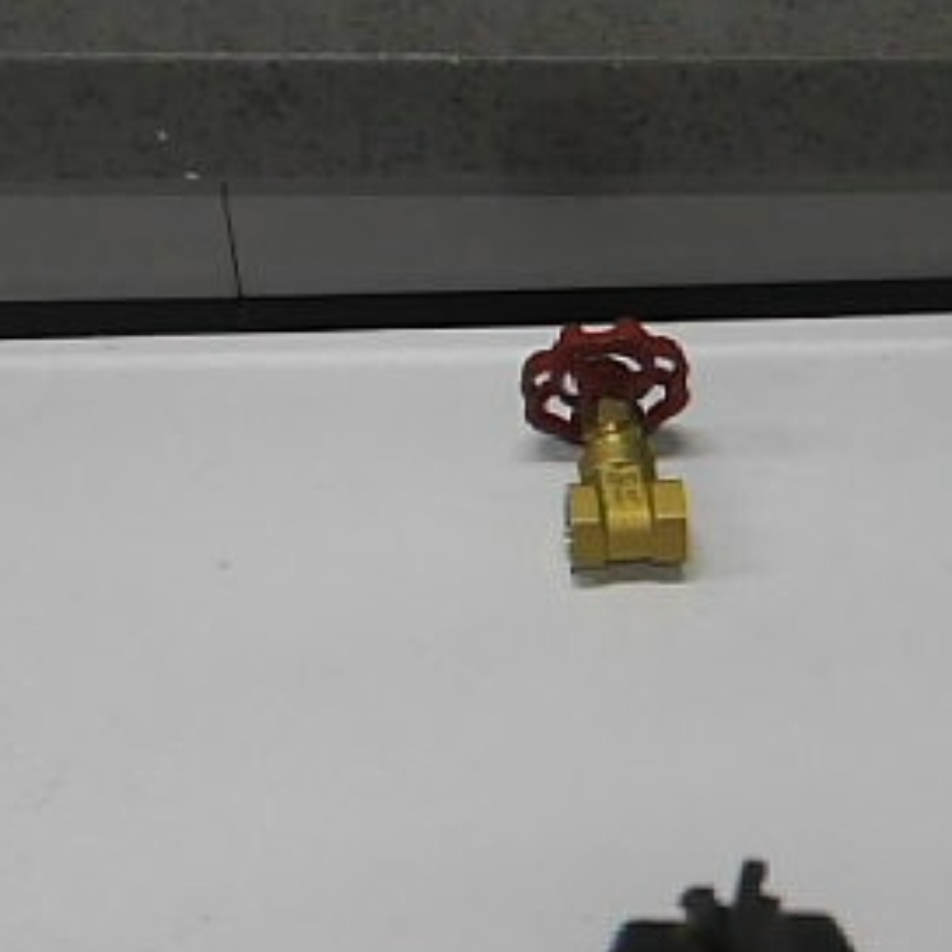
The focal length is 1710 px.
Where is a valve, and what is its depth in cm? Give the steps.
Position in the image: (600, 383)
Edges: (605, 327), (605, 565)
Size in the image = 565 − 327 = 238 px
True size ≈ 7.3 cm
Distance from the camera = focal length × true size / size in the image = 1710 × 7.3 / 238 = 52.4 cm
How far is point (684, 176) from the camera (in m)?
0.562
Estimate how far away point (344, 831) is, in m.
0.425
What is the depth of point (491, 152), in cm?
54.6
